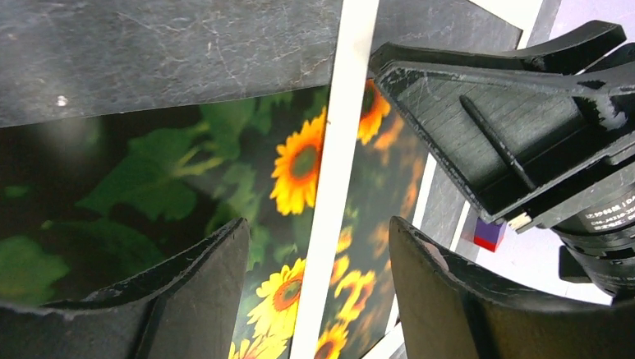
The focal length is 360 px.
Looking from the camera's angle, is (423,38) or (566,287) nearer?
(423,38)

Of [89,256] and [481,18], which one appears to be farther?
[481,18]

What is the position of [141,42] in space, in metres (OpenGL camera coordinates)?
(-0.049, 0.038, -0.098)

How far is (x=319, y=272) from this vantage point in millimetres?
213

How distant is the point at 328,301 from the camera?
23.6cm

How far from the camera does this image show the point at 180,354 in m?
0.080

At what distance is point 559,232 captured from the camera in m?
0.193

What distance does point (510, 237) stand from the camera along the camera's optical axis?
23.10 inches

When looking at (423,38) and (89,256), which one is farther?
(423,38)

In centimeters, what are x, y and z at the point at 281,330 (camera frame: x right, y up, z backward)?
(-2.1, -8.7, -20.5)

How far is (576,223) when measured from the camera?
17.7 centimetres

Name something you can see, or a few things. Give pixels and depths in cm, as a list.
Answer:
- mat strip (340, 144): 18.4 cm

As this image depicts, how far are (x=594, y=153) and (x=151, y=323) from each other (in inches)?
6.48

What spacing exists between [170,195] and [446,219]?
1.056 ft

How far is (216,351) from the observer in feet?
0.347

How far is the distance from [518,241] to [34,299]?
636 mm

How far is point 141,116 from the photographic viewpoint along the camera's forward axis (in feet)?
0.343

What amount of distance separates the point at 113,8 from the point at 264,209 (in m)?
0.093
